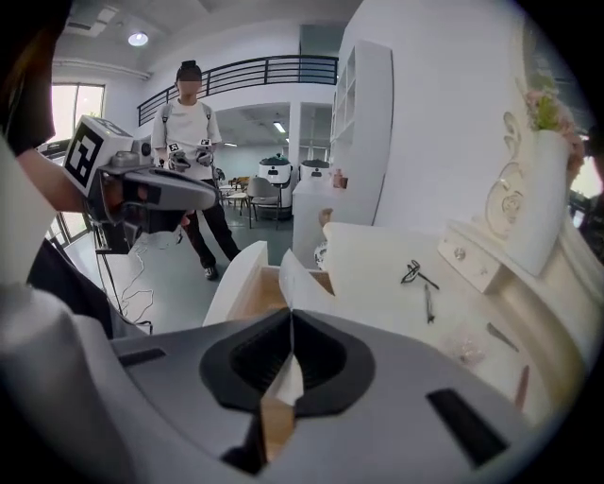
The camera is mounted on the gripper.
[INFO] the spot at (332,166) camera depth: 141.3 cm
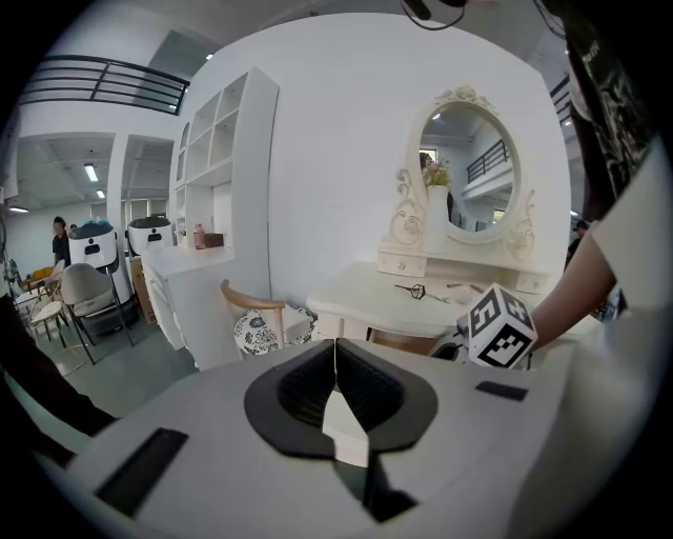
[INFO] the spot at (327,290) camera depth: 40.7 cm
